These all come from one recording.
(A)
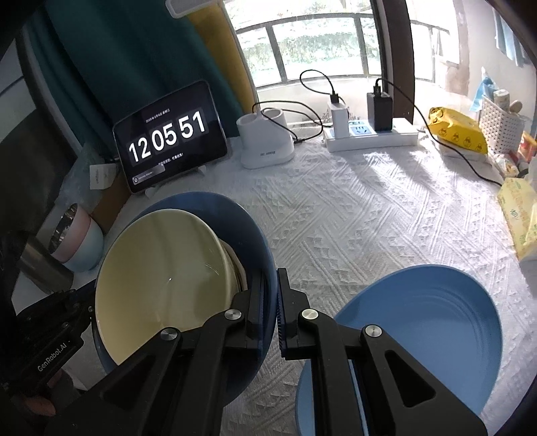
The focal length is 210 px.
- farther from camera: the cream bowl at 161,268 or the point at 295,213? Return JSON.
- {"value": "point at 295,213"}
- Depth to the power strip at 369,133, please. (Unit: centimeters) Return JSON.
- {"value_cm": 31.0}
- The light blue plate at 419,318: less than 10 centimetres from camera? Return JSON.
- {"value": false}
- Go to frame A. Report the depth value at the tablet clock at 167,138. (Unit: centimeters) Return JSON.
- {"value_cm": 37.3}
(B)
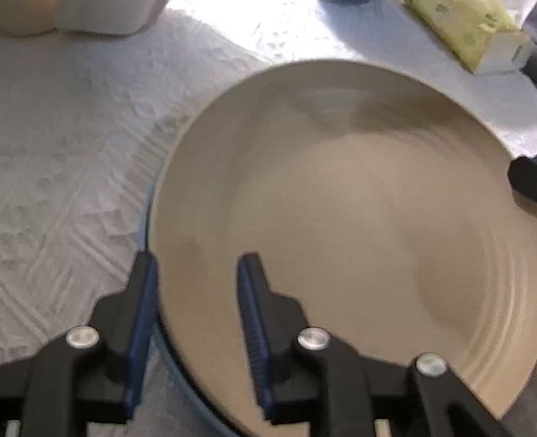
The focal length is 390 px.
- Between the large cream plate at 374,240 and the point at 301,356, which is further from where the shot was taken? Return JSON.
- {"value": "large cream plate at 374,240"}
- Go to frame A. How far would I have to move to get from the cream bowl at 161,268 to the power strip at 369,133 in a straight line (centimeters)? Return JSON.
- {"value_cm": 36.6}
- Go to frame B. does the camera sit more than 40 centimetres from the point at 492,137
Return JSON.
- {"value": false}
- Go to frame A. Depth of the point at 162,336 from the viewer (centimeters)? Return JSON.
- {"value_cm": 6.1}
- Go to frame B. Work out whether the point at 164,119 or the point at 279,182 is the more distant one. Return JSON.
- {"value": "point at 164,119"}
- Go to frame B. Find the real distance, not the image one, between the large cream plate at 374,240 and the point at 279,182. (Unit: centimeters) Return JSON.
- {"value_cm": 5.2}
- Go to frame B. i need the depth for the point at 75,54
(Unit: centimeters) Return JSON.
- {"value_cm": 21.6}
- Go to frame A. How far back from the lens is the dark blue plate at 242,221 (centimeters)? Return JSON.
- {"value_cm": 13.7}
